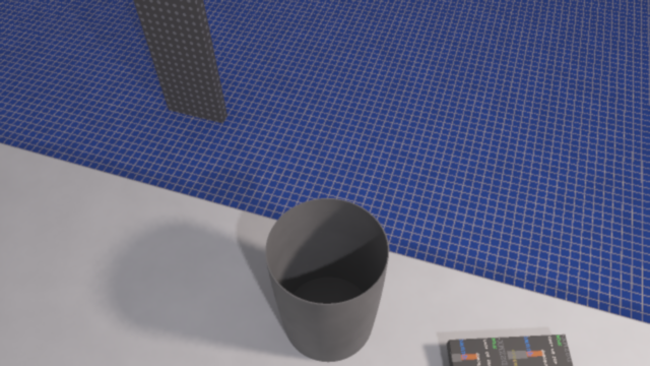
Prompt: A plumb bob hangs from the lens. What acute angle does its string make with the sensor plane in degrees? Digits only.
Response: 52

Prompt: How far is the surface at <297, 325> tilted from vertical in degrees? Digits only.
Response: 2

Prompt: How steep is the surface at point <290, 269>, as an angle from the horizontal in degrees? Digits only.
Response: 87

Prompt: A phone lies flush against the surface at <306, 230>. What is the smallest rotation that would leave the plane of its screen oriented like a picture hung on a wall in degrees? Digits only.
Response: 2

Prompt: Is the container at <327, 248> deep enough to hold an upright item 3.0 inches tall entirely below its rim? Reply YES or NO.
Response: YES

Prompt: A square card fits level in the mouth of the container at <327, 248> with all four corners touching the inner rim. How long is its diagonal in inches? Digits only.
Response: 4.9

